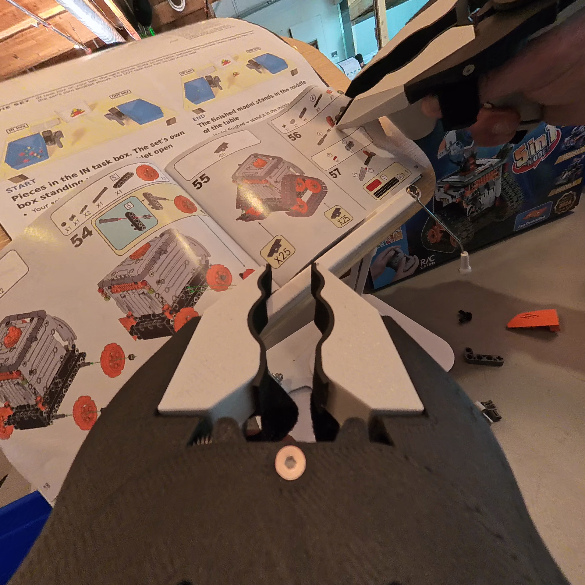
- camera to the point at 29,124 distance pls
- Approximately 0.171 m.
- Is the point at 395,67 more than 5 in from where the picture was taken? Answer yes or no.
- Yes.
